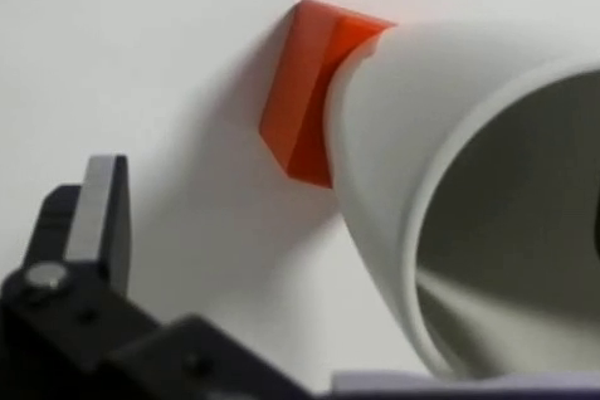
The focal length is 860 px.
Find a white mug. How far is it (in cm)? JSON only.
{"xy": [478, 111], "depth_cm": 13.9}
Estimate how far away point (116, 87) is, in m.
0.290
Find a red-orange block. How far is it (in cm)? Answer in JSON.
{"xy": [332, 29], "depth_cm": 24.3}
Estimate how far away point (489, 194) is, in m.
0.232
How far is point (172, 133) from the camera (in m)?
0.295
